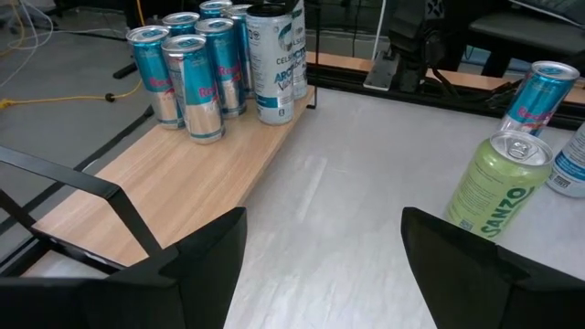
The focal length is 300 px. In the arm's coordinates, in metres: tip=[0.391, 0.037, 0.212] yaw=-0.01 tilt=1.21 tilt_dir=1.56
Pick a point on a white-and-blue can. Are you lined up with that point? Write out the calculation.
White-and-blue can: pixel (179, 22)
Where the gripper would land, going straight down: below the image
Gap right in the image ≈ -0.169 m
Gap up in the image ≈ 0.363 m
Image right, in the arm's axes = (cos(yaw), sin(yaw)) = (cos(-0.01), sin(-0.01)) = (1.000, -0.010)
Image up, in the arm's axes = (-sin(yaw), cos(yaw)) = (0.010, 1.000)
Move = gap right × image right + gap up × image up = -0.169 × (1.000, -0.010) + 0.363 × (0.010, 1.000) = (-0.165, 0.365) m
New position = tip + move = (0.391, 0.037) + (-0.165, 0.365) = (0.226, 0.402) m
Length of the move = √((-0.165)² + 0.365²) = 0.401 m
Lined up (within 0.02 m)? 0.401 ≥ 0.02, so no
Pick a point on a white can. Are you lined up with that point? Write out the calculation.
White can: pixel (269, 22)
Where the gripper would land, going straight down: below the image
Gap right in the image ≈ -0.041 m
Gap up in the image ≈ 0.303 m
Image right, in the arm's axes = (cos(yaw), sin(yaw)) = (cos(-0.01), sin(-0.01)) = (1.000, -0.010)
Image up, in the arm's axes = (-sin(yaw), cos(yaw)) = (0.010, 1.000)
Move = gap right × image right + gap up × image up = -0.041 × (1.000, -0.010) + 0.303 × (0.010, 1.000) = (-0.038, 0.303) m
New position = tip + move = (0.391, 0.037) + (-0.038, 0.303) = (0.353, 0.340) m
Length of the move = √((-0.038)² + 0.303²) = 0.305 m
Lined up (within 0.02 m)? 0.305 ≥ 0.02, so no
